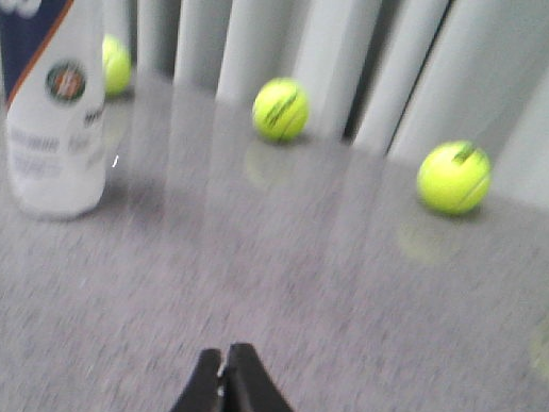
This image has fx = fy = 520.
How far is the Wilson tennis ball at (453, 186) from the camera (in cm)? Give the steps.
Physical span ≈ 7.3 cm
Endpoints: (453, 142), (453, 214)
Span in pixels = 214 - 142 = 72 px
Depth = focal length * physical span / span in pixels = 520 * 7.3 / 72 = 52.7 cm
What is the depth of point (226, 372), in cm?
9.9
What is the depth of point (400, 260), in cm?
45.7
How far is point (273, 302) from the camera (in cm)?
38.1
